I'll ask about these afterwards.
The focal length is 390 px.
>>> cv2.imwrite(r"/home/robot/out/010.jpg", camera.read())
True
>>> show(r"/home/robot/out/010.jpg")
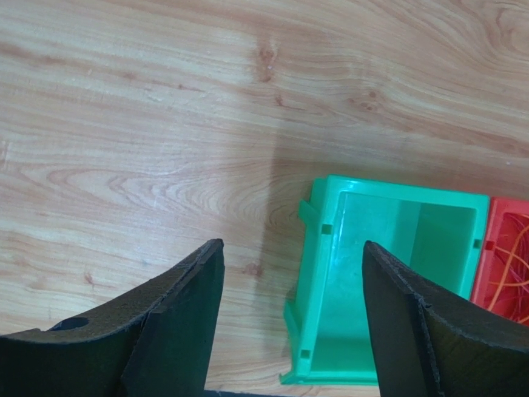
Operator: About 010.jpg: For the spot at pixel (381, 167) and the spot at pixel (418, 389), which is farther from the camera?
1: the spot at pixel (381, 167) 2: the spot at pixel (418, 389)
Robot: 1: the spot at pixel (381, 167)
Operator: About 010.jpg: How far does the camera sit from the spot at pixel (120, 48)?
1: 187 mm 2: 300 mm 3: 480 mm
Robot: 2: 300 mm
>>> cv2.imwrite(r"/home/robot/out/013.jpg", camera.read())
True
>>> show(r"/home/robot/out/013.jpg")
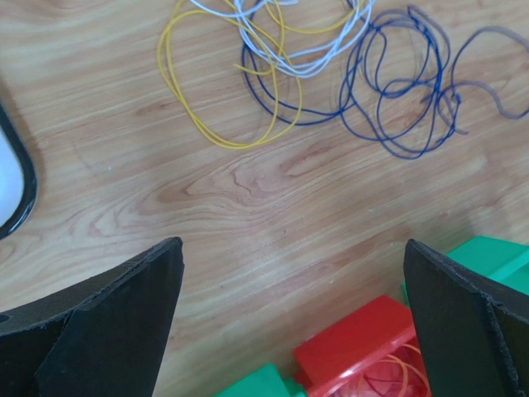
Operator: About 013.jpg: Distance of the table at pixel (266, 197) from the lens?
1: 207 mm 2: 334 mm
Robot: 2: 334 mm
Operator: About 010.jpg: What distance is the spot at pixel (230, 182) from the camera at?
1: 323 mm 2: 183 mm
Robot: 1: 323 mm
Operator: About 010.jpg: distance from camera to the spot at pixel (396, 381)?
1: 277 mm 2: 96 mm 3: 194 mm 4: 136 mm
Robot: 2: 96 mm
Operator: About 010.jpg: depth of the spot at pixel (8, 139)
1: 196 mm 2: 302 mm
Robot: 2: 302 mm
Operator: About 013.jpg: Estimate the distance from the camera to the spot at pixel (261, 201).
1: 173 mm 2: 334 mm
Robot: 2: 334 mm
